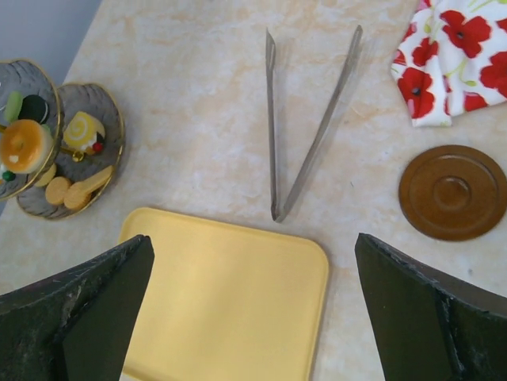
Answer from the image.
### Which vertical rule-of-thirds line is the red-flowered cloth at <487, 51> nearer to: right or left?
Right

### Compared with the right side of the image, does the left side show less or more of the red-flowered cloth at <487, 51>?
Less

